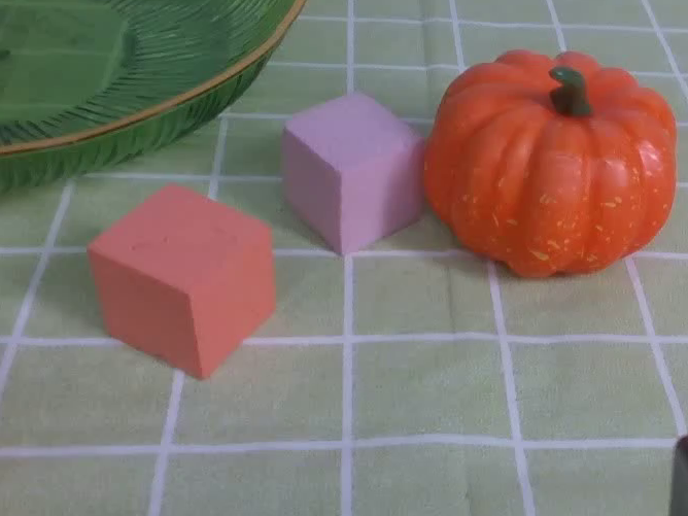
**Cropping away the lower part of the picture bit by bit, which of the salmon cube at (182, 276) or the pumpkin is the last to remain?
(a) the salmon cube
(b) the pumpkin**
b

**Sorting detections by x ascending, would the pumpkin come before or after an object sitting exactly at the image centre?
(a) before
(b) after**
b

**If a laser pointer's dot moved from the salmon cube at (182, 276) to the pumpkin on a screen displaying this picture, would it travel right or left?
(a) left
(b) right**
b

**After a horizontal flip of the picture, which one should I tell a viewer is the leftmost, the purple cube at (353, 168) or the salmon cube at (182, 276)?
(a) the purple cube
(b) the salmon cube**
a

